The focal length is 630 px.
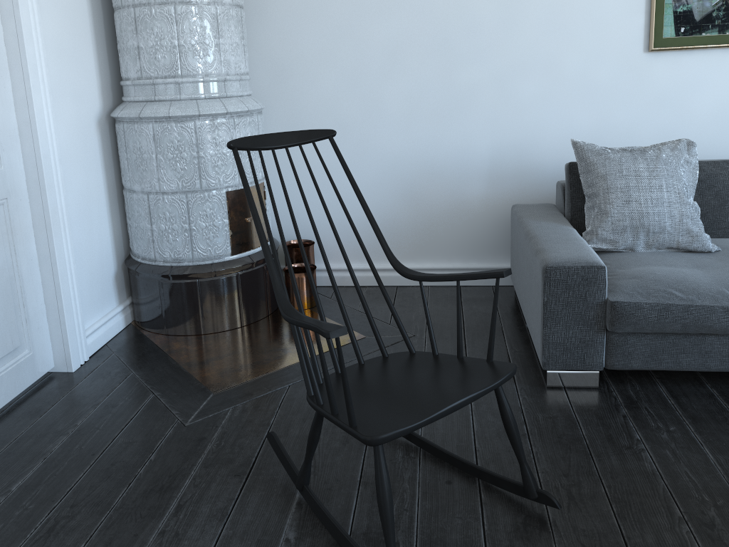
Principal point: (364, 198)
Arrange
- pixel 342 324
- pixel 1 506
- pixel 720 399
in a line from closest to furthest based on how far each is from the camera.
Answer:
pixel 1 506
pixel 720 399
pixel 342 324

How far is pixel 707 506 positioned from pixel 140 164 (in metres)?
2.46

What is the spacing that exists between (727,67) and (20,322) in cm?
338

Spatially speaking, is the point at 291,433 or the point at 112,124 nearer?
the point at 291,433

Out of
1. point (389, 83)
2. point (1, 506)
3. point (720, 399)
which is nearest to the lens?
point (1, 506)

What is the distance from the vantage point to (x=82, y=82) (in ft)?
9.15

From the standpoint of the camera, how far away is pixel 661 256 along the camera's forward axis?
8.35 ft

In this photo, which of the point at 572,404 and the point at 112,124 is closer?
the point at 572,404

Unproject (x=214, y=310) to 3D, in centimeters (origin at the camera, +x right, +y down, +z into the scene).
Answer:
(-70, 53, 294)

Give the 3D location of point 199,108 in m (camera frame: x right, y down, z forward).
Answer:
(-0.73, -0.40, 2.78)

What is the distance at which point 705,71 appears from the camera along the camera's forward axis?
10.2ft

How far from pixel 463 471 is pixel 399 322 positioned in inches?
18.8

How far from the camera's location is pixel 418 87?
3.28 m

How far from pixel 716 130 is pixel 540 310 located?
1.61 meters

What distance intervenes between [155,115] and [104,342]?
1.07m

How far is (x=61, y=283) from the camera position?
2553 millimetres

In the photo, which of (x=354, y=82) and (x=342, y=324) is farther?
(x=354, y=82)

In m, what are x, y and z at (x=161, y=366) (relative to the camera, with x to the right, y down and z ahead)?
(-0.85, 0.71, 2.64)

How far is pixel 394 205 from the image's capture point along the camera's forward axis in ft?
11.2

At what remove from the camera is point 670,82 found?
3131 mm

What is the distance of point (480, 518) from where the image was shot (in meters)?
1.67

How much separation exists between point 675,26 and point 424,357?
224 cm

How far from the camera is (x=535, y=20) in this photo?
3.15 meters
